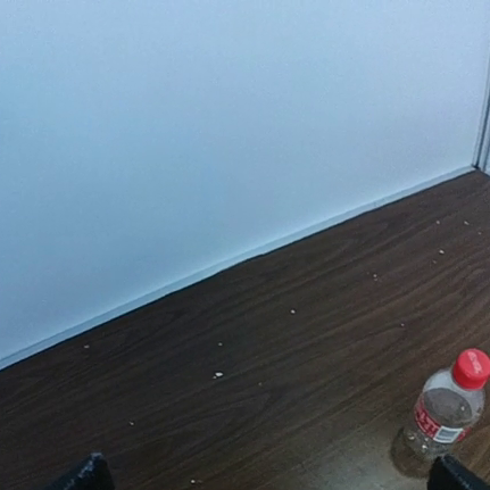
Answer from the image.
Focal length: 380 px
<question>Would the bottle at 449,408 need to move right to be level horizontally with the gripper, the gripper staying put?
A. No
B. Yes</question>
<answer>A</answer>
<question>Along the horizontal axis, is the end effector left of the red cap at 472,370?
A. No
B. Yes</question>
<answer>B</answer>
